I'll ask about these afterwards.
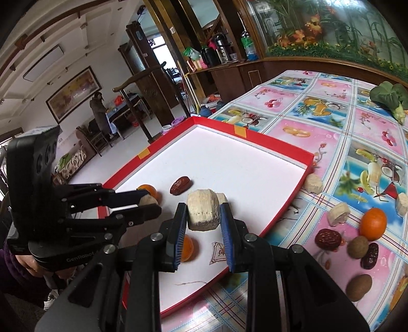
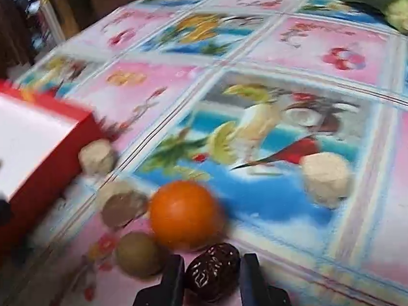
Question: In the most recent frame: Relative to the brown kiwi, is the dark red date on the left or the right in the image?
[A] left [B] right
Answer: B

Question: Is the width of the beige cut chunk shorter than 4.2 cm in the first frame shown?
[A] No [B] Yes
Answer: B

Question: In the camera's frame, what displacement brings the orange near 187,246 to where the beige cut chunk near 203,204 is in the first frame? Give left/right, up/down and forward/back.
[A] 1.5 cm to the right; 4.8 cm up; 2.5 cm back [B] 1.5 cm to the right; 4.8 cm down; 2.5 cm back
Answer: A

